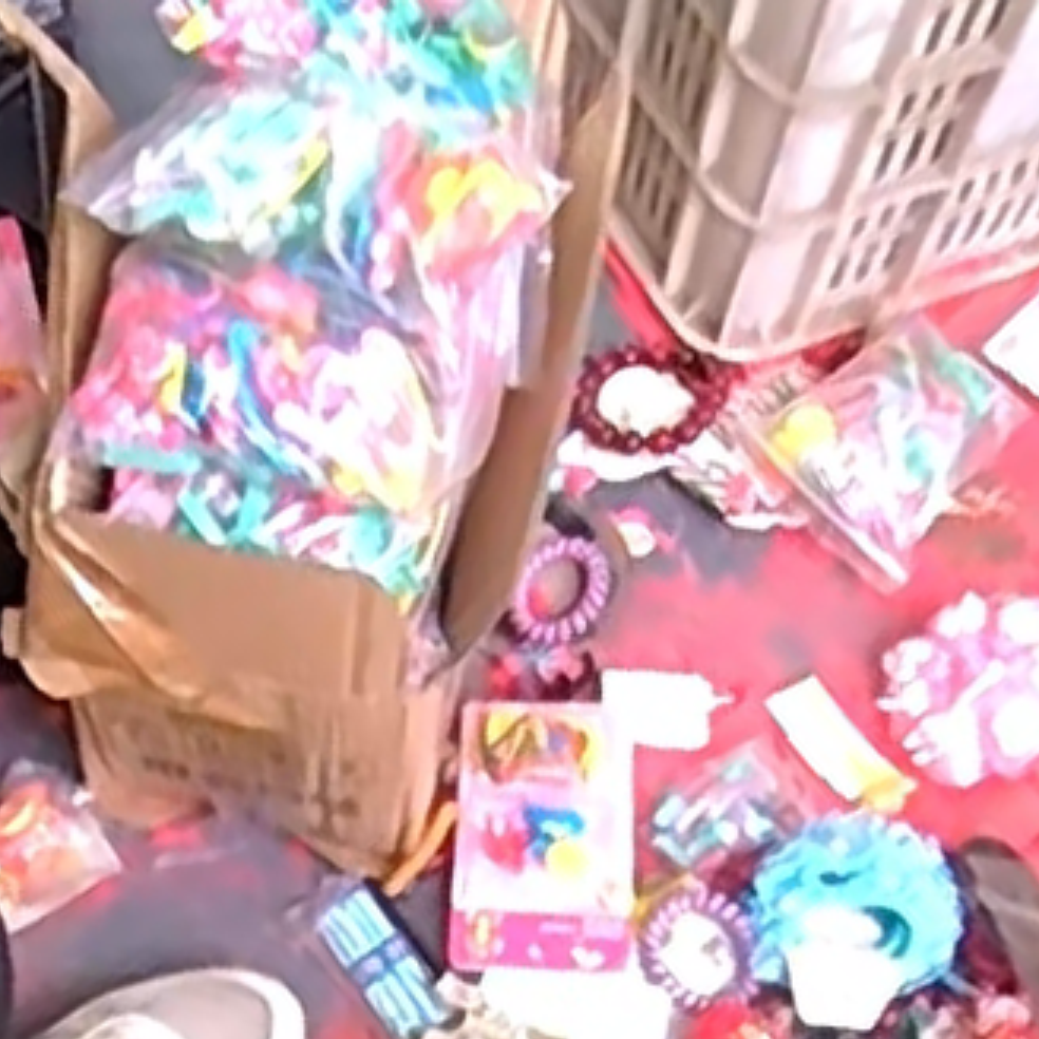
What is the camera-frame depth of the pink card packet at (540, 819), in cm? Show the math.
Edges: (540, 703), (540, 970)
True span across the view ~ 12.2 cm
Span in pixels = 970 - 703 = 267 px
Focal length ~ 1920 px
Distance from the camera = focal length * true span / span in pixels = 1920 * 12.2 / 267 = 87.7 cm
